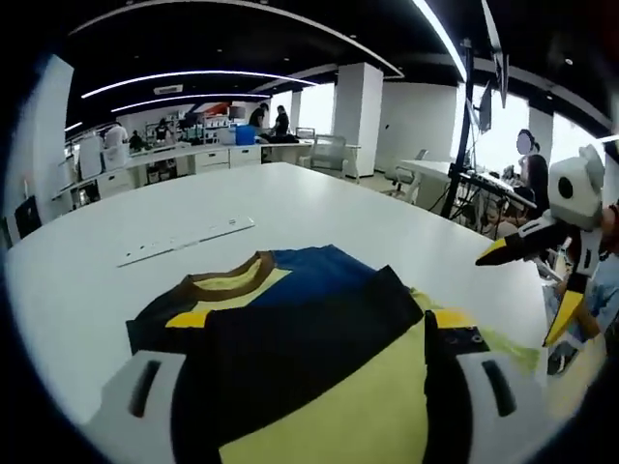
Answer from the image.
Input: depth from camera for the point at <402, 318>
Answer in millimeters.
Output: 203 millimeters
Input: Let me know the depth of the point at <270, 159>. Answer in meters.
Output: 2.923 meters
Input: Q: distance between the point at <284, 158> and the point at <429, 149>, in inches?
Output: 123.9 inches
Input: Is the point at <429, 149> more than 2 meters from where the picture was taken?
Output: Yes
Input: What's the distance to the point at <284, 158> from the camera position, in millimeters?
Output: 2991 millimeters
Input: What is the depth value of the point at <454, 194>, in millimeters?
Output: 699 millimeters
